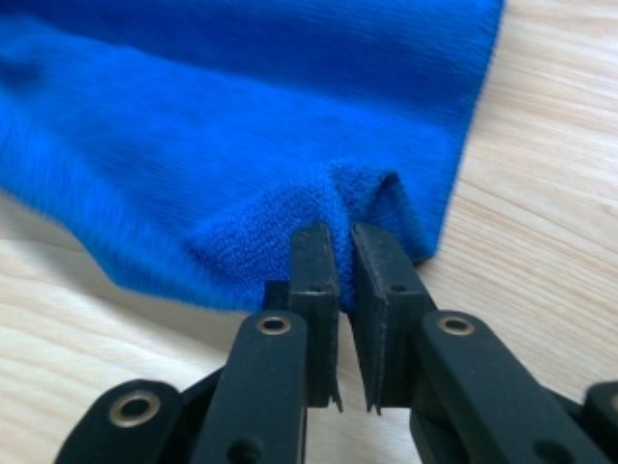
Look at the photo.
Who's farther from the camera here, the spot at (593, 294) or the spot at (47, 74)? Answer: spot at (47, 74)
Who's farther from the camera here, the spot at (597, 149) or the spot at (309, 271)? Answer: spot at (597, 149)
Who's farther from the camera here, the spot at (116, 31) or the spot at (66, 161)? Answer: spot at (116, 31)
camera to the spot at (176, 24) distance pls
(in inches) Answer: 7.2
